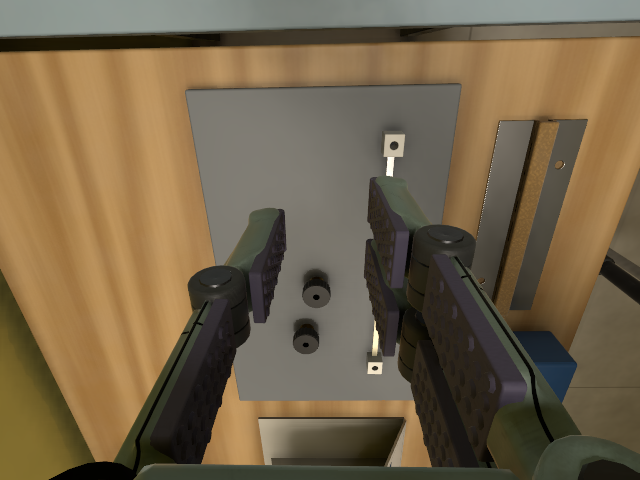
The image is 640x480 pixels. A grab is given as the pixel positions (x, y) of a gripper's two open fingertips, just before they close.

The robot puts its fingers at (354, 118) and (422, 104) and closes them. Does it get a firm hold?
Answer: No

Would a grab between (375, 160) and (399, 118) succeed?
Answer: Yes

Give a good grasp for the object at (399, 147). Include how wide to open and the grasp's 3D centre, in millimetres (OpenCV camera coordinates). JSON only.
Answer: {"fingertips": [[367, 142], [416, 141]], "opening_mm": 40, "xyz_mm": [60, -81, 300]}

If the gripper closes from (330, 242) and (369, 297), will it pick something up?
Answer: No

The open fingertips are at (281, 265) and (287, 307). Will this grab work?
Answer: No

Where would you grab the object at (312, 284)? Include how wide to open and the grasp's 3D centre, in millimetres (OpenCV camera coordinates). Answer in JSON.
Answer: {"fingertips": [[293, 284], [340, 286]], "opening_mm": 47, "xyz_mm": [-3, 46, 363]}

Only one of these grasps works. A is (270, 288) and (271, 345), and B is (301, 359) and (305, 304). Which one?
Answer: B

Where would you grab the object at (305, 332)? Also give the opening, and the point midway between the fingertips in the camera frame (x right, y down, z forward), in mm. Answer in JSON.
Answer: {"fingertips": [[284, 330], [328, 333]], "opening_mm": 48, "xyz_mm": [-14, 100, 391]}

